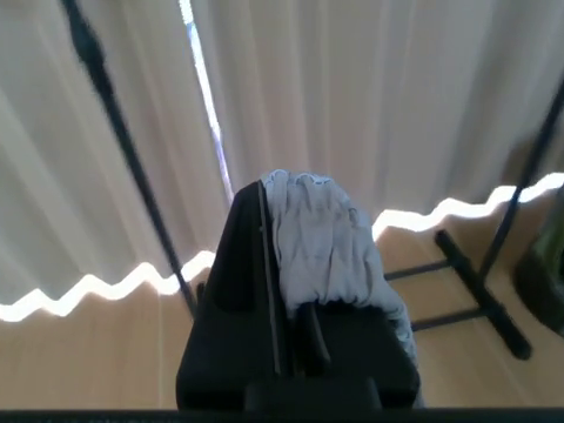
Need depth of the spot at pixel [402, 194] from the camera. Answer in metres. 1.143
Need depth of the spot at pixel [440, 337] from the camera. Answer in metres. 0.985
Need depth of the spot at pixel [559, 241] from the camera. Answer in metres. 0.695
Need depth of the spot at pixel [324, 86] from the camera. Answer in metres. 0.856
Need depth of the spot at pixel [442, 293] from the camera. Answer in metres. 1.068
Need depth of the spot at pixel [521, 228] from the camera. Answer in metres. 1.175
